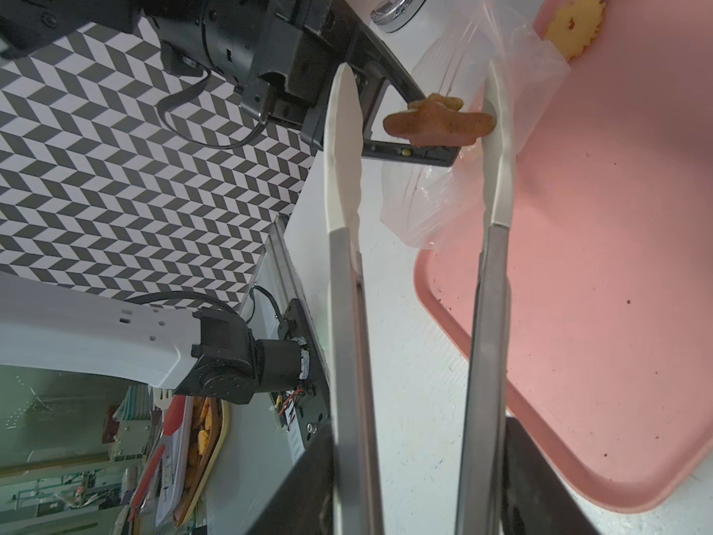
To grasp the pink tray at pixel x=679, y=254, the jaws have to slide right.
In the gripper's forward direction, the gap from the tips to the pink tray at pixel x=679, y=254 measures 0.089m.
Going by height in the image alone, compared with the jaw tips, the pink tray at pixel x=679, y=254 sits higher.
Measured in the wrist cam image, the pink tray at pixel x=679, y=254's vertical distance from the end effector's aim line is 0.011m up.
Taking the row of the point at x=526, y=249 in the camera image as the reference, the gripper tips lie below it.
